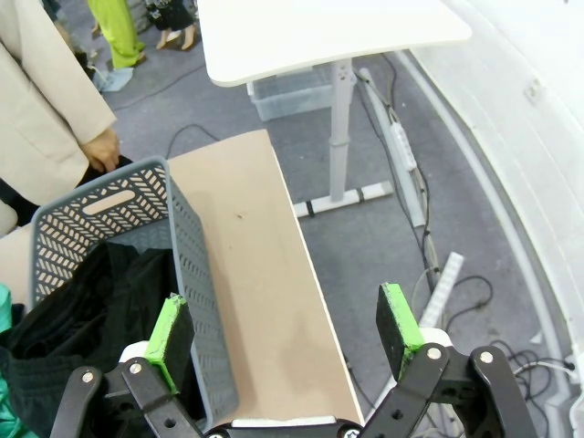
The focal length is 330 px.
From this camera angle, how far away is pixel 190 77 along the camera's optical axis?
1.887m

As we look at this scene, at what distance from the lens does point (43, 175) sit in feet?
1.927

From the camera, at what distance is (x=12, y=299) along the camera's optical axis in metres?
0.444

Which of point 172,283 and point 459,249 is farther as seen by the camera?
point 459,249

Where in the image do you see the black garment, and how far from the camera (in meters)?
(74,311), 0.355 meters

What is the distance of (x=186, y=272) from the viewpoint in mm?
316

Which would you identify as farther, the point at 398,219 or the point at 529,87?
the point at 398,219

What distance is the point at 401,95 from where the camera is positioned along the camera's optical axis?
166.1 cm

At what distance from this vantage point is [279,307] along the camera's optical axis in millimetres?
398

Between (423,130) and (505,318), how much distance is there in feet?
3.239

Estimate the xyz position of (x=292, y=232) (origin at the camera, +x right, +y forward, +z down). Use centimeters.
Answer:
(0.1, 43.4, 0.9)

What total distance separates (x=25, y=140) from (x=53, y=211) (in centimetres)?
32.0

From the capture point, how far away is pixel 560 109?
80.3 centimetres

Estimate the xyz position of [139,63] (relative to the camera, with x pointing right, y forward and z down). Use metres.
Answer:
(-1.110, 2.039, -1.179)

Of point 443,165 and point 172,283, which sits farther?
point 443,165

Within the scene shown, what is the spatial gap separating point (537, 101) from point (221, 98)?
1581 mm

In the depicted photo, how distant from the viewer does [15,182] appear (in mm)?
545

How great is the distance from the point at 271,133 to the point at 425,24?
111.1cm
